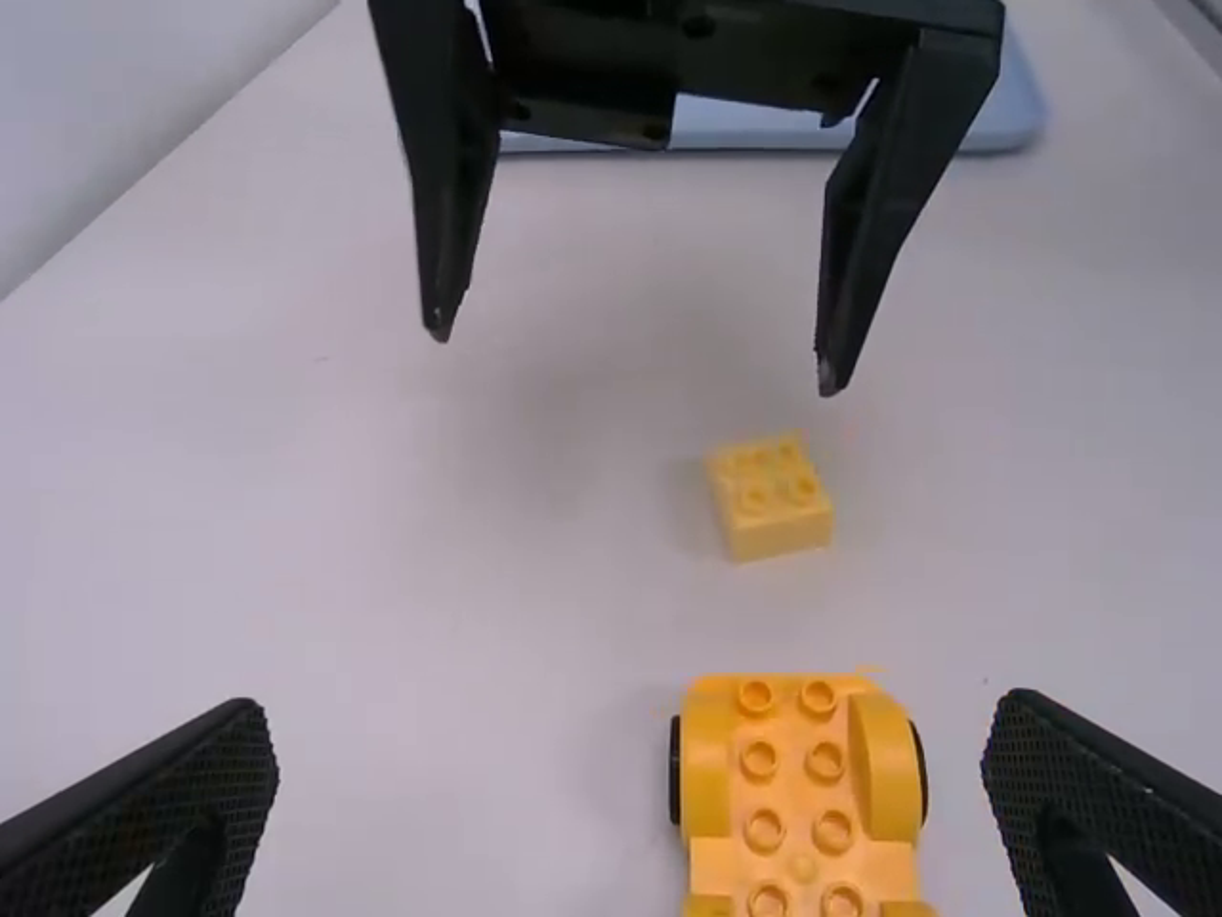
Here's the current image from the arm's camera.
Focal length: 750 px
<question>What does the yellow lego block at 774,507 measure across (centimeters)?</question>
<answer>3.3 cm</answer>
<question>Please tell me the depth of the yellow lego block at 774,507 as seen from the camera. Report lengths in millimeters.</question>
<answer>238 mm</answer>
